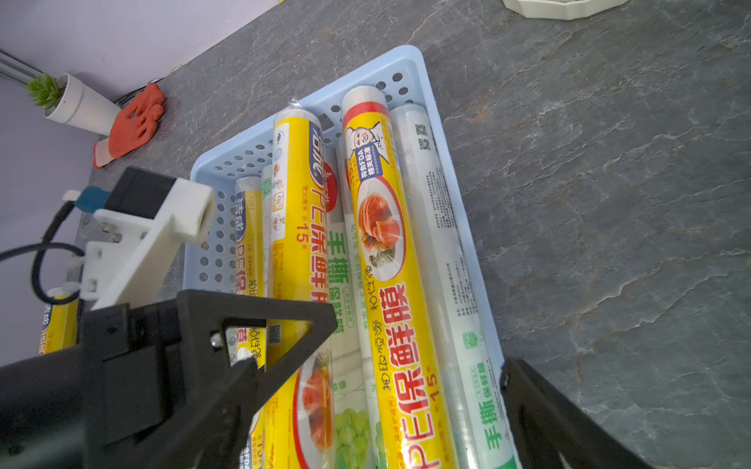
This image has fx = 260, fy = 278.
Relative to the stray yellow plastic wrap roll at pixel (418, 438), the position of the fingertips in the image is higher.
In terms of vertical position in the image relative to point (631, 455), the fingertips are further up.
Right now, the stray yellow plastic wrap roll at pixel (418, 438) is 7.5 cm from the gripper tips.
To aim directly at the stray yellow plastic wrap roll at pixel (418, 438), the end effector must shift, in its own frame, down.
